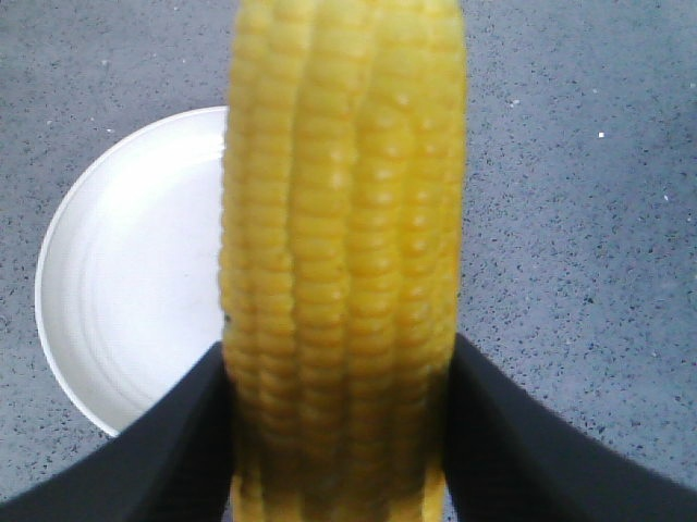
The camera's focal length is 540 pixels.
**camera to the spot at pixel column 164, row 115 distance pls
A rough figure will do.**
approx. 36 cm

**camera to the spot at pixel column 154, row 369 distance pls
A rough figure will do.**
approx. 29 cm

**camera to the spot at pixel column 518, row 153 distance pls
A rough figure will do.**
approx. 35 cm

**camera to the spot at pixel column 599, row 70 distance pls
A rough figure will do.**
approx. 37 cm

